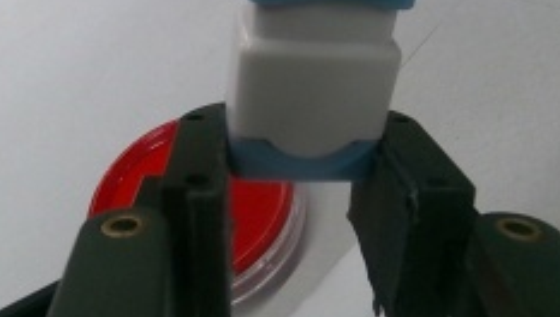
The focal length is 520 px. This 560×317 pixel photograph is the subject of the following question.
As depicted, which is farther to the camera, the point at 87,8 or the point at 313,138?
the point at 87,8

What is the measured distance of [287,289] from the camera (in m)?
0.166

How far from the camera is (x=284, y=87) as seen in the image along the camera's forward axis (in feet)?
0.315

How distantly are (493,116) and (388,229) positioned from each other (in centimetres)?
12.0

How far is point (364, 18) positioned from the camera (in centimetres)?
9.3

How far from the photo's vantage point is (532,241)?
0.076 m

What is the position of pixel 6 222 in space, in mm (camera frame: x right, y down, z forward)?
(-117, 27, 215)

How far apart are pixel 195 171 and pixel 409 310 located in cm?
4.3

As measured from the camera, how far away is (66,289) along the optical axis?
0.206ft

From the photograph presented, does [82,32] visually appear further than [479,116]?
Yes

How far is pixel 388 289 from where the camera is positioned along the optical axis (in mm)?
88

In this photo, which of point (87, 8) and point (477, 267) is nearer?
point (477, 267)

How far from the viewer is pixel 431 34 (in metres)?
0.225

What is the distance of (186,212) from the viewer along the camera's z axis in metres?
0.079

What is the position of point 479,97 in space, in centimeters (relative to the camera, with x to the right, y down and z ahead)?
(7.3, -2.2, 19.7)

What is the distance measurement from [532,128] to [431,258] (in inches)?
4.74

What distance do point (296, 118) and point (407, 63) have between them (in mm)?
133

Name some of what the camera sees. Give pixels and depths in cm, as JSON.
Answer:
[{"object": "red round dish", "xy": [258, 229], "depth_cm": 16.6}]
